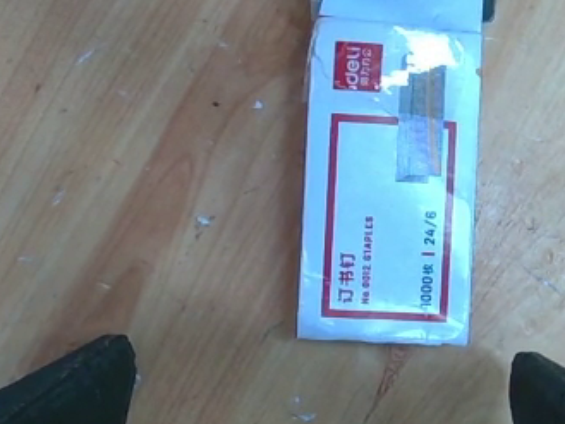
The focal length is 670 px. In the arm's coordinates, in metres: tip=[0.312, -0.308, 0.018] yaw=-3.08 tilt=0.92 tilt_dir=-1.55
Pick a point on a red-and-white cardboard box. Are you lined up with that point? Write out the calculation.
Red-and-white cardboard box: at (397, 47)
Going straight down, the gripper lands at: (316, 358)
Error right in the picture ~ 0.014 m
Error up in the picture ~ 0.067 m
Picture right, in the arm's axes = (cos(yaw), sin(yaw)) = (cos(-3.08), sin(-3.08)) = (-0.998, -0.062)
Picture up, in the arm's axes = (-sin(yaw), cos(yaw)) = (0.062, -0.998)
Move = error right * picture right + error up * picture up = 0.014 * (-0.998, -0.062) + 0.067 * (0.062, -0.998) = (-0.010, -0.068) m
Target = tip + move = (0.312, -0.308) + (-0.010, -0.068) = (0.302, -0.376) m
Length of the move = sqrt((-0.010)**2 + (-0.068)**2) = 0.069 m
Lined up (within 0.02 m)? 0.069 >= 0.02, so no
